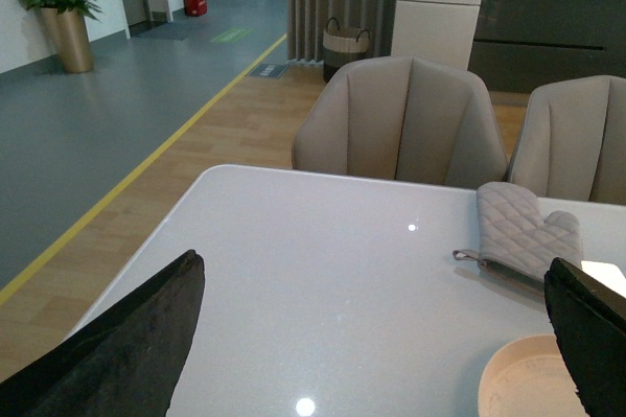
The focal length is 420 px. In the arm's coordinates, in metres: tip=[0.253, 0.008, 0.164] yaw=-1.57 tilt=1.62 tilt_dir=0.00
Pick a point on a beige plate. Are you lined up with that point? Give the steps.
Beige plate: pixel (523, 384)
Spot straight below the gripper: below the image
Error right in the image ≈ 0.209 m
Error up in the image ≈ 0.215 m
Image right, in the arm's axes = (cos(yaw), sin(yaw)) = (cos(-1.57), sin(-1.57)) = (0.001, -1.000)
Image up, in the arm's axes = (-sin(yaw), cos(yaw)) = (1.000, 0.001)
Move = error right × image right + error up × image up = 0.209 × (0.001, -1.000) + 0.215 × (1.000, 0.001) = (0.215, -0.209) m
New position = tip + move = (0.253, 0.008) + (0.215, -0.209) = (0.468, -0.201) m
Distance to move = √(0.215² + (-0.209)²) = 0.300 m
Lined up (within 0.02 m)? 0.300 ≥ 0.02, so no
